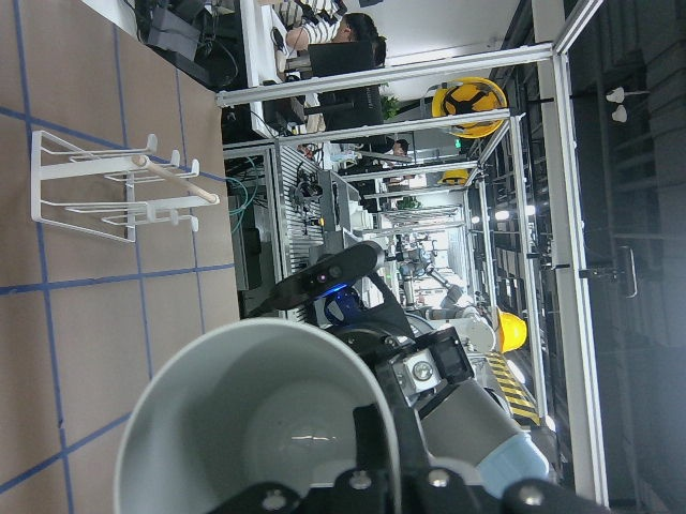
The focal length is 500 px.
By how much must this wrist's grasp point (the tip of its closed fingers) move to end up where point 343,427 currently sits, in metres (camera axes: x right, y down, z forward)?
(-0.013, 0.015, 0.052)

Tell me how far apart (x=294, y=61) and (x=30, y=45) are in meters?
1.96

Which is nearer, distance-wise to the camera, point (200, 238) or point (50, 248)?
point (50, 248)

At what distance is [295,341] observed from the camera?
17.2 centimetres

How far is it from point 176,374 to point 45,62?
0.78 metres

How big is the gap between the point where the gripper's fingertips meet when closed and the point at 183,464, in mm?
73

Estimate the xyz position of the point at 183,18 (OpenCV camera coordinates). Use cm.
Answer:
(-39.3, -58.4, 120.3)

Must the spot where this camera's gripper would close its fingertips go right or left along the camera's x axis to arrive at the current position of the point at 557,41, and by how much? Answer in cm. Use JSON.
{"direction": "right", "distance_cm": 48.5}

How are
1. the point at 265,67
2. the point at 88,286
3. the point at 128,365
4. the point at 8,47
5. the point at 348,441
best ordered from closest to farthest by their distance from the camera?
1. the point at 348,441
2. the point at 8,47
3. the point at 88,286
4. the point at 128,365
5. the point at 265,67

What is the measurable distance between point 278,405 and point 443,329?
97 millimetres

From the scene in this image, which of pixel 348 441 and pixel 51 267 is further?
pixel 51 267

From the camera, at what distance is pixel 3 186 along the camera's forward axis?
0.65 metres

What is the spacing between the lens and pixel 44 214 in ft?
2.34

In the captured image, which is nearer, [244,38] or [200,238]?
[200,238]

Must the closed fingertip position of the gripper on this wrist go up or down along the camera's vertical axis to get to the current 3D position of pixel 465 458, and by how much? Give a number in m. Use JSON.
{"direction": "down", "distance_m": 0.111}

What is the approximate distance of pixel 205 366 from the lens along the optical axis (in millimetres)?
173

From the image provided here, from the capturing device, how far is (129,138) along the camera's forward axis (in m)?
0.94

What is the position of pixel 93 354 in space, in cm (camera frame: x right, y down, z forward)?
(-40.4, 15.4, 79.6)

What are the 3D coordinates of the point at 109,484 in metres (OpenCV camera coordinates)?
(-0.383, 0.366, 0.804)

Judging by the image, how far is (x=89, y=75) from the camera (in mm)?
845

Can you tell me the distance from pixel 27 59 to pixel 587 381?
1349mm

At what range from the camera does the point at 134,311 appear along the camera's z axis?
3.002 feet

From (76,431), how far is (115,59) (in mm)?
656

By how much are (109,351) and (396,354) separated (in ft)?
2.38

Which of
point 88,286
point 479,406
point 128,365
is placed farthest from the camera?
point 128,365

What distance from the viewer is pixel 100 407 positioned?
2.622ft

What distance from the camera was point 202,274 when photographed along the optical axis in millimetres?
1200
